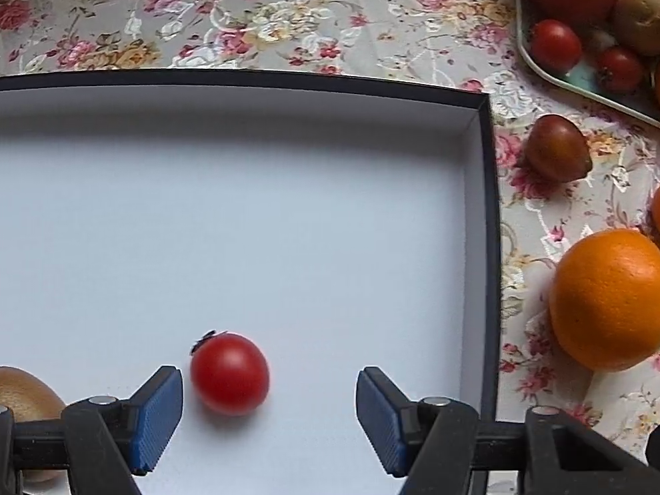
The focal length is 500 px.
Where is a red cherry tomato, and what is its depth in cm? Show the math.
Location: (228, 367)
Edges: (229, 333), (229, 415)
Size in pixels = 415 - 333 = 82 px
True size ≈ 3.5 cm
Depth = focal length × true size / size in pixels = 500 × 3.5 / 82 = 21.3 cm
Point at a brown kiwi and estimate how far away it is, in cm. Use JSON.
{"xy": [28, 397], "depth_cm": 19.6}
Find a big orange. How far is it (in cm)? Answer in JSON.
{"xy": [613, 297], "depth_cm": 17.0}
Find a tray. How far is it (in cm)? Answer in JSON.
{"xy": [69, 231], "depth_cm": 24.9}
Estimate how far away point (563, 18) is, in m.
0.250
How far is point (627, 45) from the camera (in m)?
0.229
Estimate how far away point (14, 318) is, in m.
0.239
